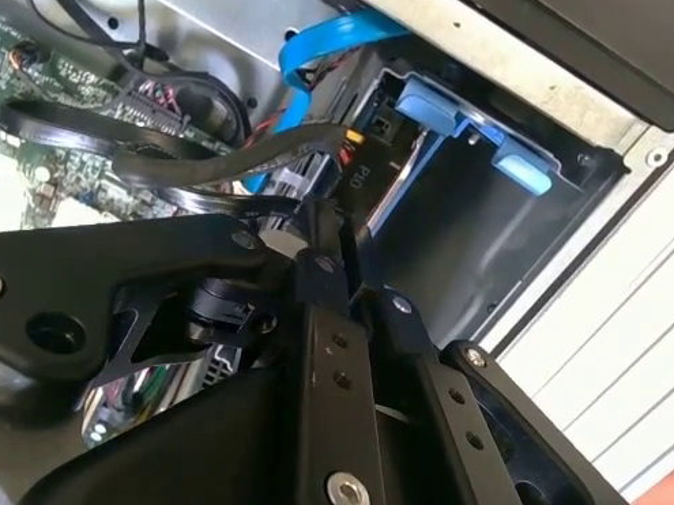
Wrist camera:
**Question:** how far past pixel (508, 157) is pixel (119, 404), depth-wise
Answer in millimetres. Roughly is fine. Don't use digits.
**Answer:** one hundred thirty-three millimetres

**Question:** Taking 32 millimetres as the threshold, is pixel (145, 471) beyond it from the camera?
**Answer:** yes

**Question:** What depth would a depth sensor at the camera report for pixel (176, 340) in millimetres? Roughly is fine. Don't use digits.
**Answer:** one hundred four millimetres

